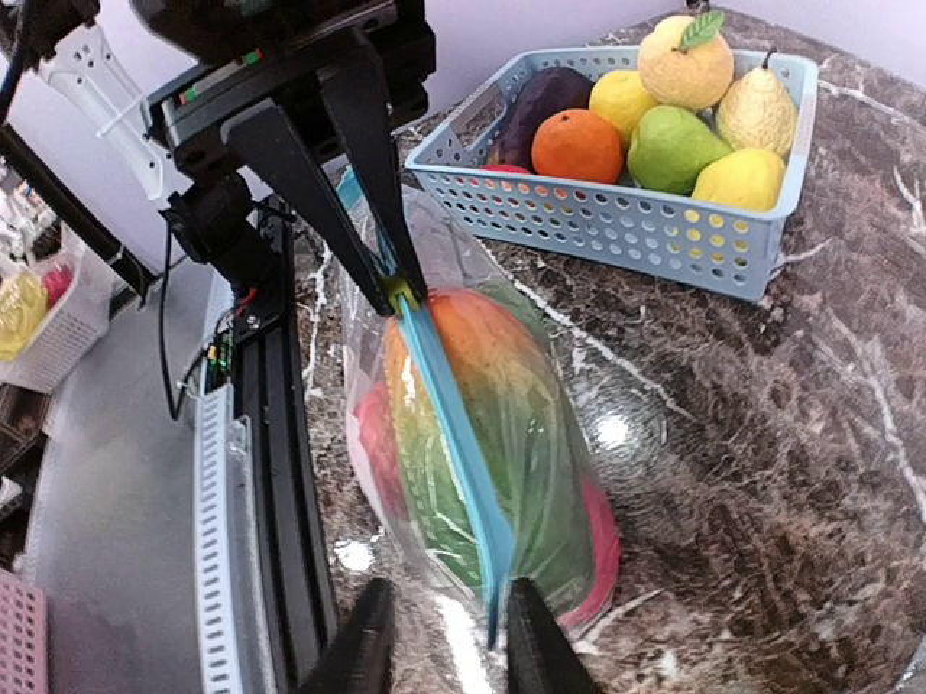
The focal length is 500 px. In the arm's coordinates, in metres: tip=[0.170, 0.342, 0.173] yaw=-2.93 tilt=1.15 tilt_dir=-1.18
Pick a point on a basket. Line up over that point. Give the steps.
Basket: at (660, 234)
Where the gripper would land: (576, 642)
Gap right in the picture: about 0.092 m
Gap up in the picture: about 0.211 m
Picture right, in the arm's axes = (cos(yaw), sin(yaw)) = (cos(-2.93), sin(-2.93)) = (-0.978, -0.210)
Picture up, in the arm's axes = (-sin(yaw), cos(yaw)) = (0.210, -0.978)
Move = gap right * picture right + gap up * picture up = 0.092 * (-0.978, -0.210) + 0.211 * (0.210, -0.978) = (-0.046, -0.226) m
Goal = tip + move = (0.170, 0.342) + (-0.046, -0.226) = (0.124, 0.116) m
Distance to move = sqrt((-0.046)^2 + (-0.226)^2) = 0.231 m
Lined up to begin with (within 0.02 m)? 0.231 >= 0.02, so no
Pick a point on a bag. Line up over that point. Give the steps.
Bag: at (551, 498)
Where the gripper would land: (576, 642)
Gap right in the picture: about 0.015 m (measured parallel to the ground, though from here the point appears left of the landing spot)
Gap up in the picture: about 0.036 m
Picture right, in the arm's axes = (cos(yaw), sin(yaw)) = (cos(-2.93), sin(-2.93)) = (-0.978, -0.210)
Picture up, in the arm's axes = (-sin(yaw), cos(yaw)) = (0.210, -0.978)
Move = gap right * picture right + gap up * picture up = 0.015 * (-0.978, -0.210) + 0.036 * (0.210, -0.978) = (-0.007, -0.038) m
Goal = tip + move = (0.170, 0.342) + (-0.007, -0.038) = (0.163, 0.304) m
Distance to move = sqrt((-0.007)^2 + (-0.038)^2) = 0.039 m
Lined up to begin with (within 0.02 m)? 0.039 >= 0.02, so no
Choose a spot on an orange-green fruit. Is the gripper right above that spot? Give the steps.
Orange-green fruit: at (692, 78)
Where the gripper would land: (576, 642)
Gap right in the picture: about 0.160 m
Gap up in the picture: about 0.313 m
Picture right, in the arm's axes = (cos(yaw), sin(yaw)) = (cos(-2.93), sin(-2.93)) = (-0.978, -0.210)
Picture up, in the arm's axes = (-sin(yaw), cos(yaw)) = (0.210, -0.978)
Move = gap right * picture right + gap up * picture up = 0.160 * (-0.978, -0.210) + 0.313 * (0.210, -0.978) = (-0.091, -0.340) m
Goal = tip + move = (0.170, 0.342) + (-0.091, -0.340) = (0.079, 0.002) m
Distance to move = sqrt((-0.091)^2 + (-0.340)^2) = 0.352 m
Lined up (within 0.02 m)? 0.352 >= 0.02, so no
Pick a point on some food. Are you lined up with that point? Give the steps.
Food: at (576, 145)
Where the gripper would land: (576, 642)
Gap right in the picture: about 0.062 m
Gap up in the picture: about 0.318 m
Picture right, in the arm's axes = (cos(yaw), sin(yaw)) = (cos(-2.93), sin(-2.93)) = (-0.978, -0.210)
Picture up, in the arm's axes = (-sin(yaw), cos(yaw)) = (0.210, -0.978)
Move = gap right * picture right + gap up * picture up = 0.062 * (-0.978, -0.210) + 0.318 * (0.210, -0.978) = (0.006, -0.324) m
Goal = tip + move = (0.170, 0.342) + (0.006, -0.324) = (0.176, 0.018) m
Distance to move = sqrt(0.006^2 + (-0.324)^2) = 0.324 m
Lined up (within 0.02 m)? 0.324 >= 0.02, so no
